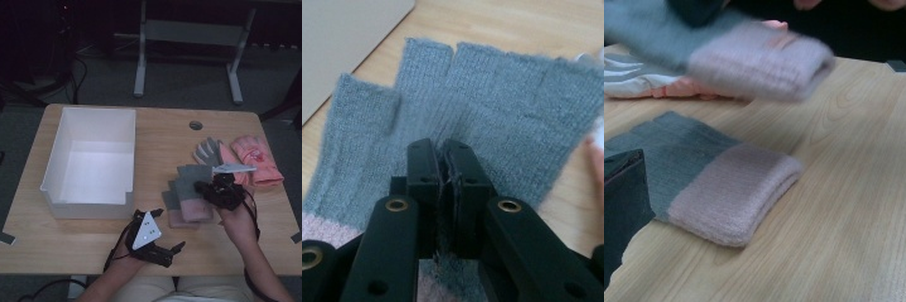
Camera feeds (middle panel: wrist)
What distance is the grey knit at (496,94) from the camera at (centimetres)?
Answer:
Its depth is about 10.4 cm.
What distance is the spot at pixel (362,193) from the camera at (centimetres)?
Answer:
Its depth is about 10.4 cm.
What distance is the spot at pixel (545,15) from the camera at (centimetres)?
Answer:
Its depth is about 32.2 cm.
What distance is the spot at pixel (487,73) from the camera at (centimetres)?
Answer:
Its depth is about 10.5 cm.
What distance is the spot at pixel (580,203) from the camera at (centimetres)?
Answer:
Its depth is about 20.9 cm.
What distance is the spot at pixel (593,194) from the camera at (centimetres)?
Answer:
Its depth is about 21.2 cm.
